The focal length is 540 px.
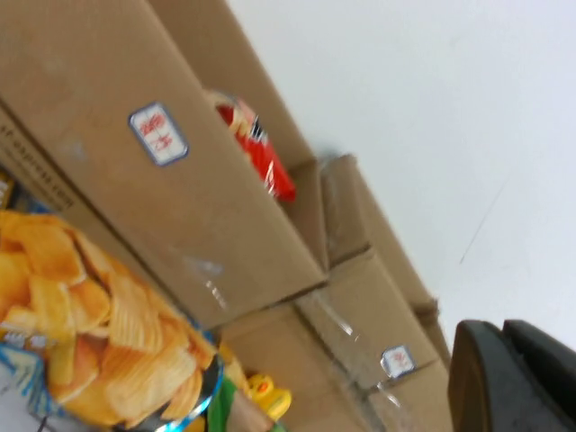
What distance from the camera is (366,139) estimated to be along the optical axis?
61.2cm

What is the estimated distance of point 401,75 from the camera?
1.877 feet

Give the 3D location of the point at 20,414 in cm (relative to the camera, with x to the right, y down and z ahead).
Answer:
(-13.9, 10.1, 28.9)

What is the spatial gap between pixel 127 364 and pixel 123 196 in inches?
5.24

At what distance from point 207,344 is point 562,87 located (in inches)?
18.72

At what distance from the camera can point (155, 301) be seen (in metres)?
0.329

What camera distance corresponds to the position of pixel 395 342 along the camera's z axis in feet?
1.678

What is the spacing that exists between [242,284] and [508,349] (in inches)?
12.95

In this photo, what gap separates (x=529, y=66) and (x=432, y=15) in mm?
120

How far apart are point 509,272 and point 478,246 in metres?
0.065

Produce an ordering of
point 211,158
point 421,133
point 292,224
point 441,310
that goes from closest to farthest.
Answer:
point 211,158 → point 292,224 → point 421,133 → point 441,310

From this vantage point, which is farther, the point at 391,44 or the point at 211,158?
the point at 391,44

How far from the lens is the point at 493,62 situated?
1.862 ft

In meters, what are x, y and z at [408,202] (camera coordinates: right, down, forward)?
(0.150, -0.027, 0.658)

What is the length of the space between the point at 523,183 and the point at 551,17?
18.8 centimetres

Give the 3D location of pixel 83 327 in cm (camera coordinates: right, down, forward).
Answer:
(-10.1, 5.2, 27.5)

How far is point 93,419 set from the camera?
0.271 meters

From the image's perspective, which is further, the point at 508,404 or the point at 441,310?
the point at 441,310

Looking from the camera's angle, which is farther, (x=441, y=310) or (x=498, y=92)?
(x=441, y=310)

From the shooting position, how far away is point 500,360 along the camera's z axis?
92mm

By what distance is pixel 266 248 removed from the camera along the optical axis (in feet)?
1.301

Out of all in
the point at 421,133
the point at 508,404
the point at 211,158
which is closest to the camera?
the point at 508,404

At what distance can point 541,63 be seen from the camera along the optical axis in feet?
1.868
